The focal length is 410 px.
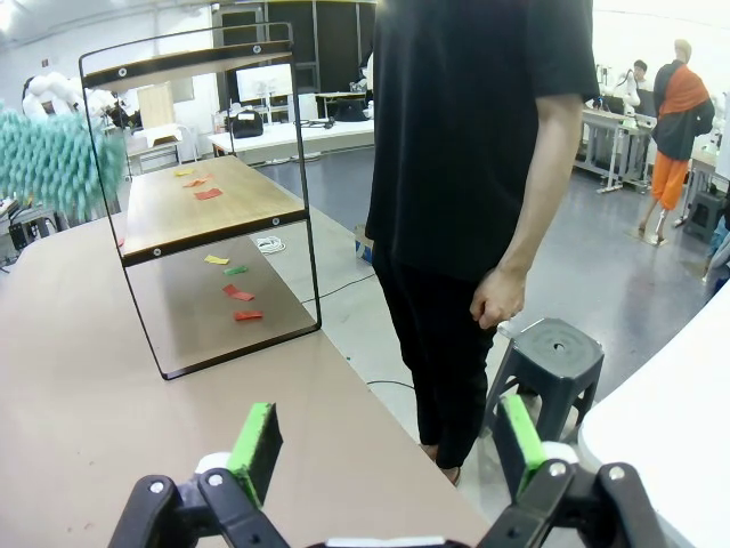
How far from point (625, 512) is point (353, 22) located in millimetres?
8165

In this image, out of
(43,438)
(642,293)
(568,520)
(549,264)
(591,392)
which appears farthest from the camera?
(549,264)

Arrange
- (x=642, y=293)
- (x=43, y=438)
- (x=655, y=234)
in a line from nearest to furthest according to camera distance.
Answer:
(x=43, y=438)
(x=642, y=293)
(x=655, y=234)

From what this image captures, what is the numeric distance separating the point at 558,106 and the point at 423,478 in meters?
0.455

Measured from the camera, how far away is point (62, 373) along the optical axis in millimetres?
441

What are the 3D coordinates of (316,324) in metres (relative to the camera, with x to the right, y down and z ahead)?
(-0.064, 0.050, 0.522)

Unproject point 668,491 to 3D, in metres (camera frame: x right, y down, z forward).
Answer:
(0.278, 0.188, 0.268)

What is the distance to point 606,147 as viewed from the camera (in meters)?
3.733

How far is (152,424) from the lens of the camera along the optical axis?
0.379 metres

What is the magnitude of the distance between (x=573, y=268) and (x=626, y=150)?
2.269 metres

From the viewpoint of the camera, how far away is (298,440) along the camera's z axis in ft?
1.211

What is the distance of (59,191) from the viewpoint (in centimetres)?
33.7

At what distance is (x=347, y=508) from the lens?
11.98 inches

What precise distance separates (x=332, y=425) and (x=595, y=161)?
15.021 feet

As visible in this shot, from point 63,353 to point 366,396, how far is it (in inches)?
17.58

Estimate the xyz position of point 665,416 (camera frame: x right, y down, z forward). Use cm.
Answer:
(32.4, 14.1, 34.5)

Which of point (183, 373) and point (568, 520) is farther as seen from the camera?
point (183, 373)

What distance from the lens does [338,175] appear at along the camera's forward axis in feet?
13.807

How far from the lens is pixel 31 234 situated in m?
1.937

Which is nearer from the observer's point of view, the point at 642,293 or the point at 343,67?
the point at 642,293

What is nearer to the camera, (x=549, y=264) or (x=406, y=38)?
(x=406, y=38)

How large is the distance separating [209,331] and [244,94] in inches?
190.94

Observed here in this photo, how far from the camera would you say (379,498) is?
31.2 cm
